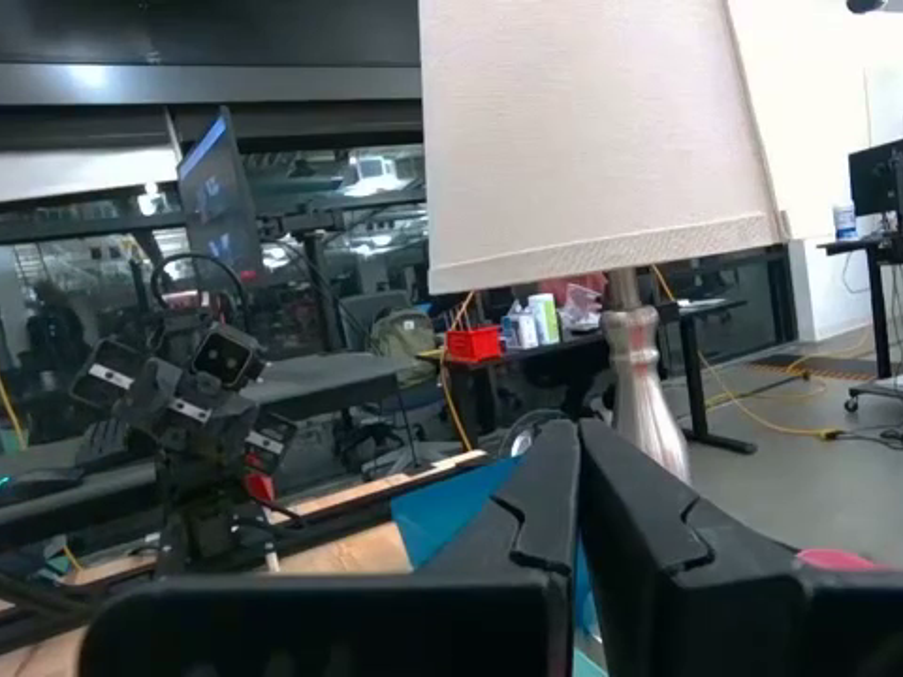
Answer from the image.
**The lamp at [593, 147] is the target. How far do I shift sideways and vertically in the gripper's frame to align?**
2.3 cm to the right; 3.9 cm up

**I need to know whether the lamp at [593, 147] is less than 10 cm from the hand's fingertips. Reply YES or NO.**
NO

